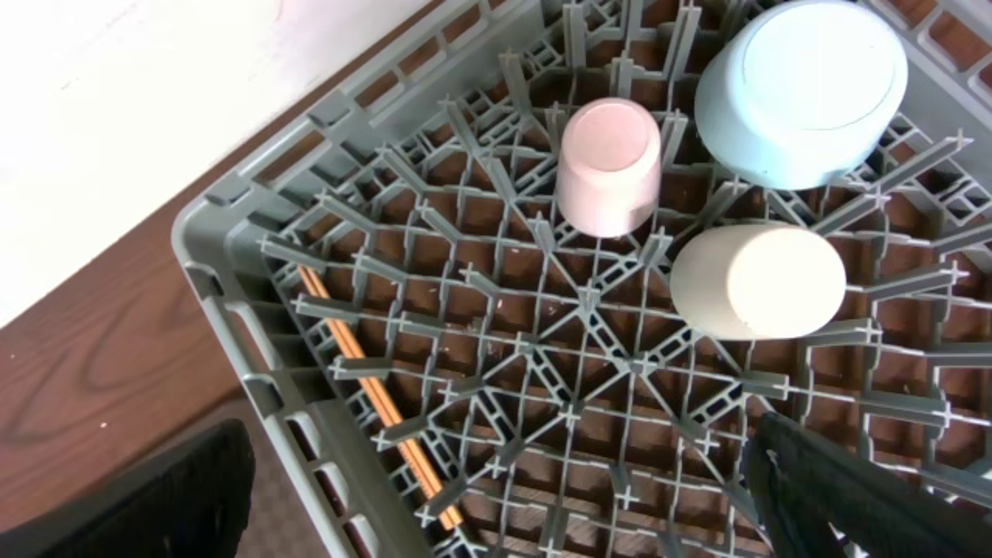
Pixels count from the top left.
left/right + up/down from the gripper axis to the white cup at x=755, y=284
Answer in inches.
You'd move 5.2 inches right and 1.5 inches down.
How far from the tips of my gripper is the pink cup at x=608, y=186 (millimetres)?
My estimate: 230 millimetres.
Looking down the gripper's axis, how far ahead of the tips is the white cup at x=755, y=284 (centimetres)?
Estimated 15.6 centimetres.
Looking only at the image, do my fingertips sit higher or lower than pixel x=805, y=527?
The fingertips are higher in the image.
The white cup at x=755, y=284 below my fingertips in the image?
No.
